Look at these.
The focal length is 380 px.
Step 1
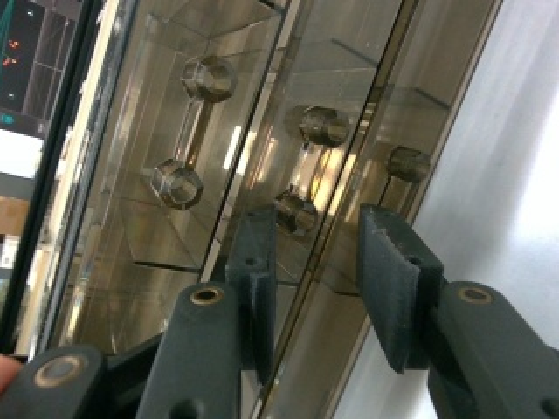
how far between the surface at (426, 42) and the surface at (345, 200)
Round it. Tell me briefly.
Around 0.06 metres, point to point.
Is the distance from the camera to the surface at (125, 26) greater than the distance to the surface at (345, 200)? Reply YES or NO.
NO
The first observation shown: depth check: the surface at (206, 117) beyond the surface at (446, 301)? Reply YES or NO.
YES
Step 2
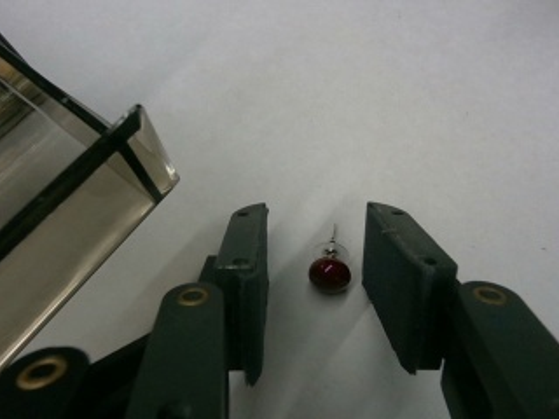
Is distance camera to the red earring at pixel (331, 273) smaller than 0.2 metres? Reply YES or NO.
YES
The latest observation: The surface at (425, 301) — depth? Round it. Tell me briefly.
About 0.07 metres.
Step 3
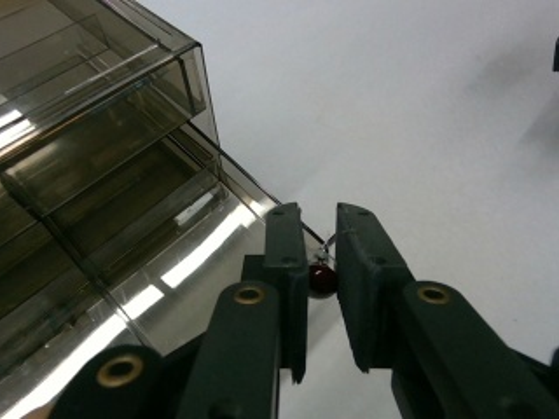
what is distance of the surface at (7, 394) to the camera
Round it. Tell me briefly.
0.17 metres, roughly.
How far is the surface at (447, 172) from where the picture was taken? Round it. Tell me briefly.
About 0.24 metres.
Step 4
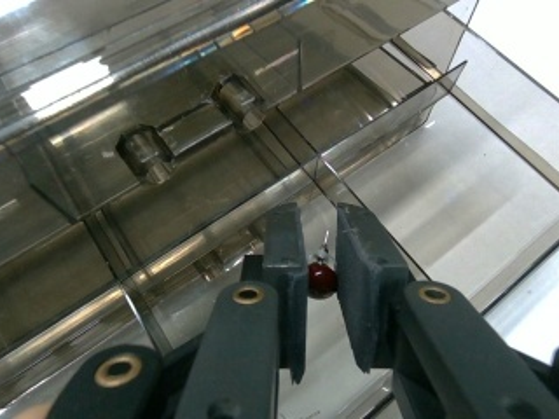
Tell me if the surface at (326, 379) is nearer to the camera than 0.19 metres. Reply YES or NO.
YES
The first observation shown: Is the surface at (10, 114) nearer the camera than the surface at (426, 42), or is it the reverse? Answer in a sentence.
The nearer one is the surface at (426, 42).
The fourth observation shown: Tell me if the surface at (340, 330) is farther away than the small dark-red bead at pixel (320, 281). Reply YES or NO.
YES
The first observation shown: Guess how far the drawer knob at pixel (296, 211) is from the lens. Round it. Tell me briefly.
Roughly 0.11 metres from the viewpoint.
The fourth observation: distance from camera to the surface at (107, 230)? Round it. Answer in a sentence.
It's about 0.17 metres away.
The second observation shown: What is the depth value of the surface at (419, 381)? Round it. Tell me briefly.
Close to 0.10 metres.
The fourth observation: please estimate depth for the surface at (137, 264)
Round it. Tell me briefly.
0.16 metres.
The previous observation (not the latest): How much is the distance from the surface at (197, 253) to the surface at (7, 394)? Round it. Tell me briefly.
Around 0.10 metres.
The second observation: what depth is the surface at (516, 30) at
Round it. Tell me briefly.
Somewhere near 0.14 metres.
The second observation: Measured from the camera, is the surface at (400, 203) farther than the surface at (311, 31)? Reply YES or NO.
NO
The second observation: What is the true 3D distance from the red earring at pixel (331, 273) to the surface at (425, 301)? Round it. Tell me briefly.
About 0.03 metres apart.
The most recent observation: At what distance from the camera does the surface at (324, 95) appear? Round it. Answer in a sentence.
It's roughly 0.20 metres from the lens.
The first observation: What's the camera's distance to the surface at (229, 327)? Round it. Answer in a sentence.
I'd estimate 0.06 metres.
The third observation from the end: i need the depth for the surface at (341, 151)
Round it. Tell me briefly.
Maybe 0.12 metres.
